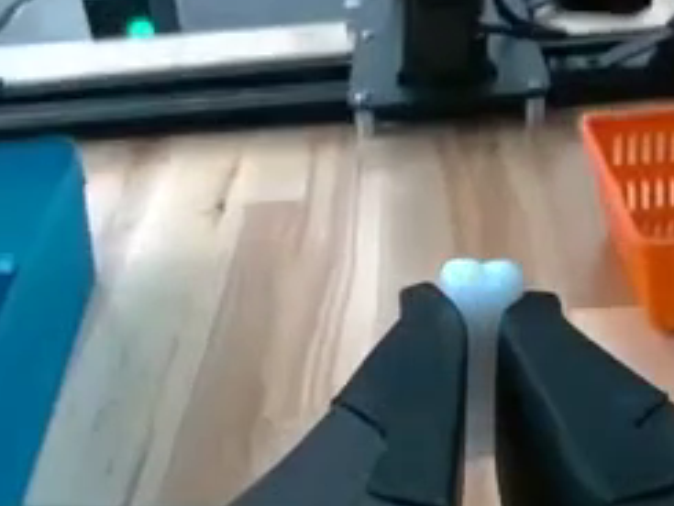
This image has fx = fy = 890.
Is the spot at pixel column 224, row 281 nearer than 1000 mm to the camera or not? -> Yes
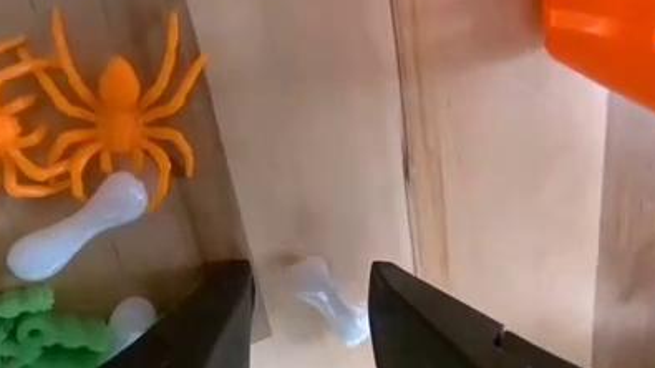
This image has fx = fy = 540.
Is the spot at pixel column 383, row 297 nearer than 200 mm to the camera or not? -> Yes
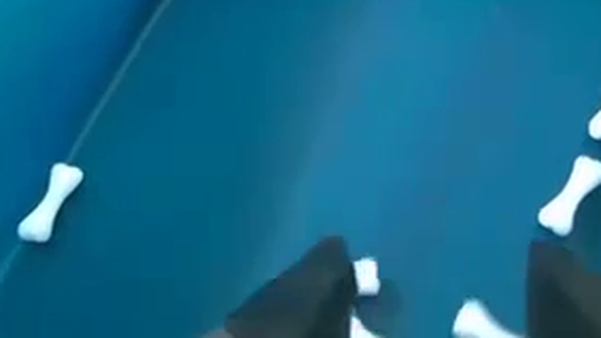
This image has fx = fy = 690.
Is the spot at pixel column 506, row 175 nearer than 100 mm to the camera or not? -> No
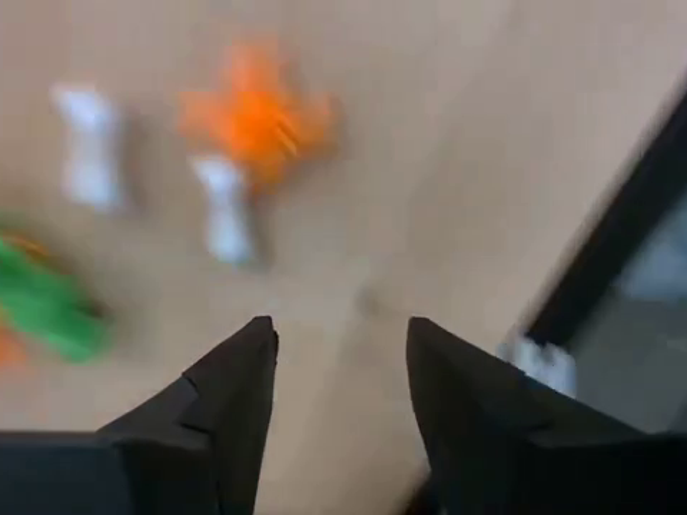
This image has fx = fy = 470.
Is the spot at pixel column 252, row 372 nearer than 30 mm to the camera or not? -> No
